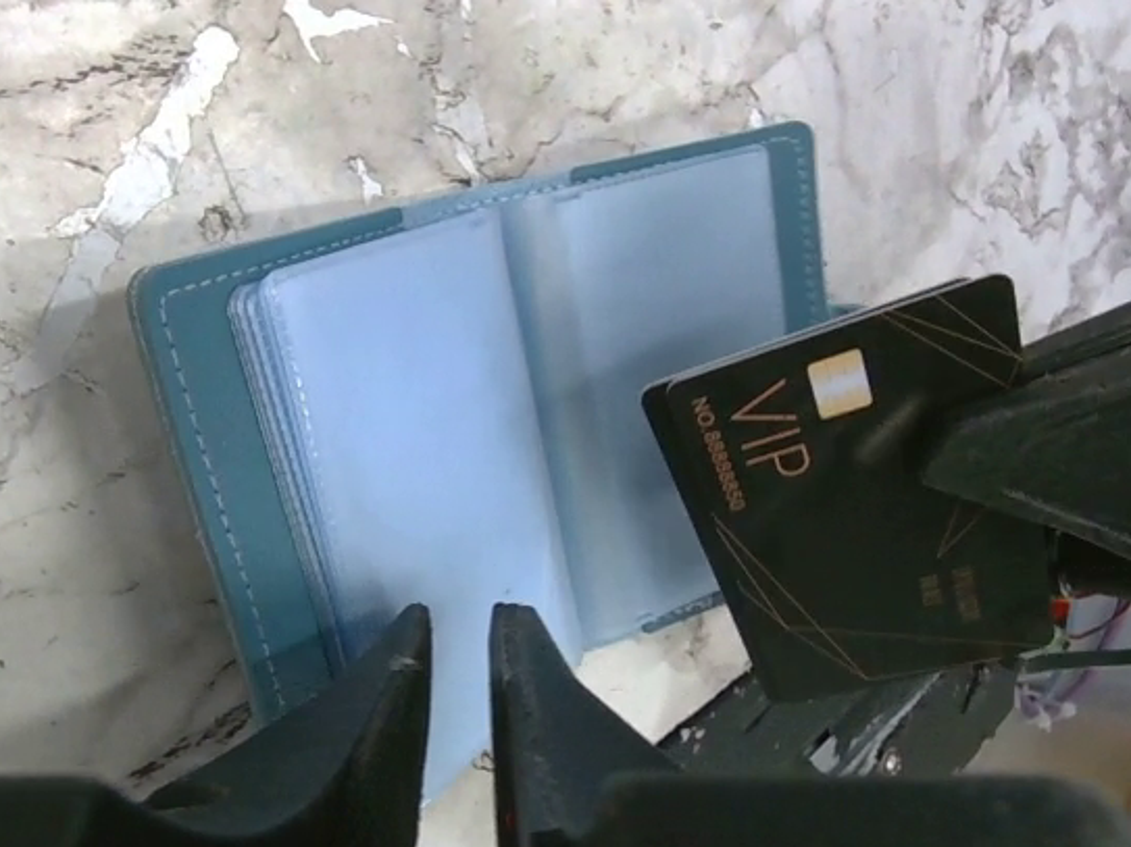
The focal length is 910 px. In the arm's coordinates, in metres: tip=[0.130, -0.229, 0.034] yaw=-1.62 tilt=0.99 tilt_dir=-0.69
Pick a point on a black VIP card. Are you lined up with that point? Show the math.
Black VIP card: at (882, 581)
Going straight down, the gripper lands at: (366, 594)
Error right in the image ~ 0.069 m
Error up in the image ~ 0.002 m
Image right, in the arm's axes = (cos(yaw), sin(yaw)) = (cos(-1.62), sin(-1.62)) = (-0.049, -0.999)
Image up, in the arm's axes = (-sin(yaw), cos(yaw)) = (0.999, -0.049)
Move = error right * image right + error up * image up = 0.069 * (-0.049, -0.999) + 0.002 * (0.999, -0.049) = (-0.001, -0.069) m
Target = tip + move = (0.130, -0.229) + (-0.001, -0.069) = (0.129, -0.298) m
Length of the move = sqrt((-0.001)**2 + (-0.069)**2) = 0.069 m
Lined up (within 0.02 m)? 0.069 >= 0.02, so no
